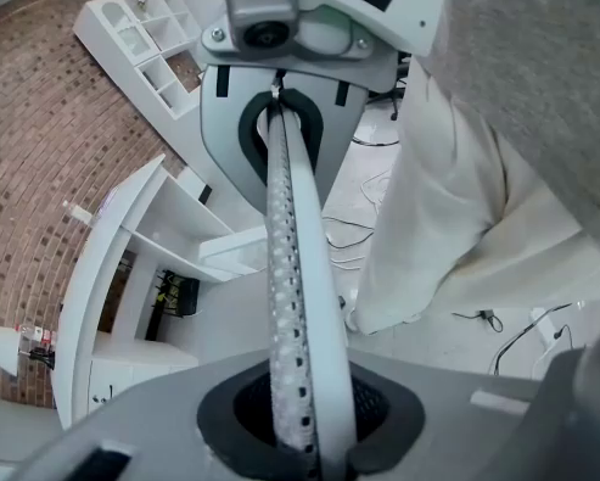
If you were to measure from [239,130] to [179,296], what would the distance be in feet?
4.713

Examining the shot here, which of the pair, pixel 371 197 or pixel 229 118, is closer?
pixel 229 118

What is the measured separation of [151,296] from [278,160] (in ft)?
5.278

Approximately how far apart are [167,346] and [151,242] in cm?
80.8

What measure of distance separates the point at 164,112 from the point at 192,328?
155.1cm

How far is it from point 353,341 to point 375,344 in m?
0.098

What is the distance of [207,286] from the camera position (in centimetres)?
117.0

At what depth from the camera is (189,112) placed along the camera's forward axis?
105.0 centimetres

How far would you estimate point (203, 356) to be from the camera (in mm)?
928

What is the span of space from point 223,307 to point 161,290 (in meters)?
0.660

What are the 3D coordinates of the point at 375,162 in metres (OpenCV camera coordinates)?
(0.536, -0.566, 1.219)

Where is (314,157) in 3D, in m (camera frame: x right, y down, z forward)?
(0.009, -0.052, 0.110)

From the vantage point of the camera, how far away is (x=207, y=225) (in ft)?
3.678

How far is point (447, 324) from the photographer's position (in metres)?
0.622

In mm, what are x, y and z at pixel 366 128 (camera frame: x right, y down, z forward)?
(587, -1008, 1462)

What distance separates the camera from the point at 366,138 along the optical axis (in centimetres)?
139.1

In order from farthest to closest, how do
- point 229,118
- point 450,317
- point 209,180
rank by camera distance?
1. point 209,180
2. point 450,317
3. point 229,118

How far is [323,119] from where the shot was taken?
96 millimetres

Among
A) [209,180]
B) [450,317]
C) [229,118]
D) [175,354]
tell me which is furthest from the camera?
[209,180]

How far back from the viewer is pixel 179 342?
102.8 cm

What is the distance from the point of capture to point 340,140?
0.105 metres

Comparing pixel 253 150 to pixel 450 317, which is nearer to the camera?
pixel 253 150

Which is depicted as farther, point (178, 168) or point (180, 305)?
point (178, 168)
